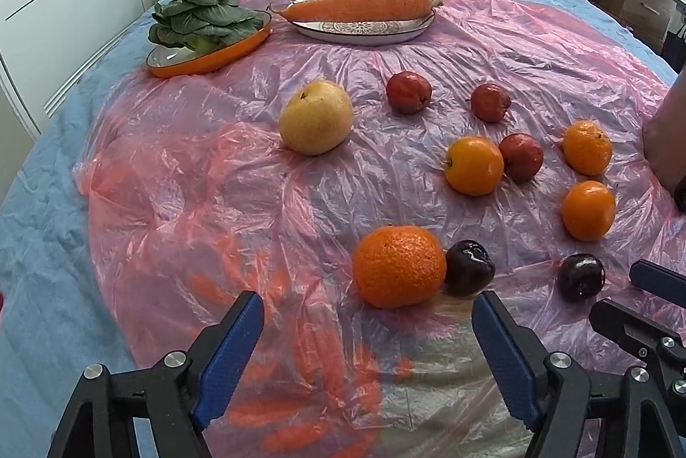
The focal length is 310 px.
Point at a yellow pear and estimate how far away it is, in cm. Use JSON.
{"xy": [316, 116], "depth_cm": 18.8}
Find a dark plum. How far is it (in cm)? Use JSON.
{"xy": [470, 267], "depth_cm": 14.8}
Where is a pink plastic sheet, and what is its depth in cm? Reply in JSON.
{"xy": [185, 183], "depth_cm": 17.5}
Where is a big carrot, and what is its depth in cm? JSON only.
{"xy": [364, 5], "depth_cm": 31.0}
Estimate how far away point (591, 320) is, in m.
0.124
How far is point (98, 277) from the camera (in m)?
0.131
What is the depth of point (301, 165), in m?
0.197
